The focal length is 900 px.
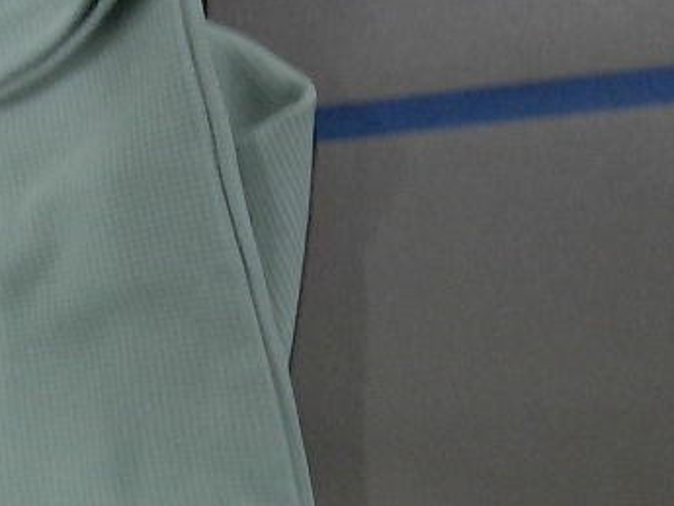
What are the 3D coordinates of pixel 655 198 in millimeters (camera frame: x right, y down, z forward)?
(74, -13, 216)

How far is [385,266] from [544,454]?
0.058 m

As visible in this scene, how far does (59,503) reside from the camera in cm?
22.7

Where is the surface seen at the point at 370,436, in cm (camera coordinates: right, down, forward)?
(0.8, 4.4, 22.0)

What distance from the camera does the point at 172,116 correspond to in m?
0.223

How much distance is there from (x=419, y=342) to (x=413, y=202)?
3.4cm

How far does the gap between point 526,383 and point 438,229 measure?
0.138 ft

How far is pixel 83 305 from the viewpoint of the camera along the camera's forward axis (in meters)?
0.225

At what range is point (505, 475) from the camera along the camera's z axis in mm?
218

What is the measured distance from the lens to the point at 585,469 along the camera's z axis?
0.216 m

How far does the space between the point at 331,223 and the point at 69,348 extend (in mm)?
74

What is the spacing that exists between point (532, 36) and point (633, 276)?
6.2 centimetres

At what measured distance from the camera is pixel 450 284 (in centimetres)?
21.8

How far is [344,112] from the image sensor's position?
0.731ft

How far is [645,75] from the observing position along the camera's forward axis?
21.7cm

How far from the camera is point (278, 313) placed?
222 mm

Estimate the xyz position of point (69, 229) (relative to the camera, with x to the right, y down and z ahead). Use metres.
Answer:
(-0.068, -0.006, 0.225)

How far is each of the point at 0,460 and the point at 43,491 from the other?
0.047 ft
